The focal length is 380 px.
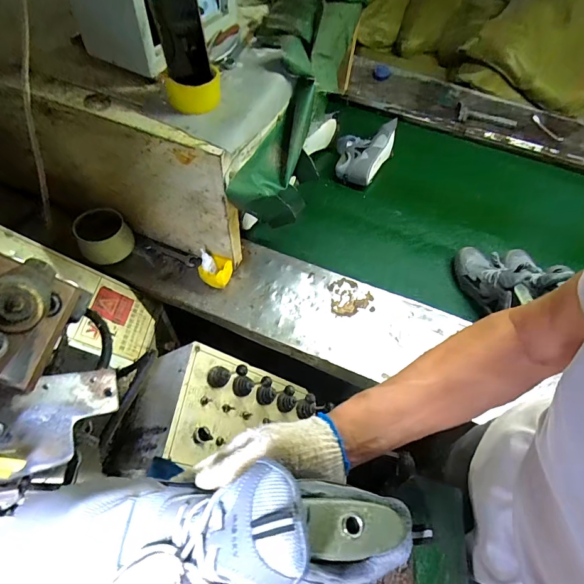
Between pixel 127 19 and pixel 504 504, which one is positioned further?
pixel 127 19

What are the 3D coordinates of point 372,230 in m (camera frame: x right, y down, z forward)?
(0.237, -0.183, 1.116)

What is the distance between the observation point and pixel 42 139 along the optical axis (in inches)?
31.21

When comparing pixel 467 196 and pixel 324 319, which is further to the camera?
pixel 467 196

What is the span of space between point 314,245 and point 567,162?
0.879 metres

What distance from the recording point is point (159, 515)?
29.3 centimetres

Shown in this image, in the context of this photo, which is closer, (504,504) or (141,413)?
(504,504)

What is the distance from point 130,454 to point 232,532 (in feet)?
1.709

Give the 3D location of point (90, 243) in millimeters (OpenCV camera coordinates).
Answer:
(-463, -111, 868)

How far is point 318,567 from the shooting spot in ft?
0.871

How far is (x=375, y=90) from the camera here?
1.377m

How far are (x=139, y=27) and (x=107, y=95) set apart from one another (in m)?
0.131

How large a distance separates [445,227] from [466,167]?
265mm

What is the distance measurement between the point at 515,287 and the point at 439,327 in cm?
19.7

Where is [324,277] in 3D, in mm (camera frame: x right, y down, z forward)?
(82, -37, 940)

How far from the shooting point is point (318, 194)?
1144 mm

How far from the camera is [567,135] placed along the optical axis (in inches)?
50.72

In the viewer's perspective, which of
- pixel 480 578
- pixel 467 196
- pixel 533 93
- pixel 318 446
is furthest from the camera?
pixel 533 93

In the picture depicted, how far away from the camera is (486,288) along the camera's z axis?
3.093ft

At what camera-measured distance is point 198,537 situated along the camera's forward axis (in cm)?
26.7

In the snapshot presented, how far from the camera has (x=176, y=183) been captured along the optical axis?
0.742 meters

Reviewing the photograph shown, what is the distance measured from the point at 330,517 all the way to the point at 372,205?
1017mm

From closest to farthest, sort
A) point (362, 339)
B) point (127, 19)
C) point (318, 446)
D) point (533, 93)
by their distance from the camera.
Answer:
point (318, 446), point (127, 19), point (362, 339), point (533, 93)
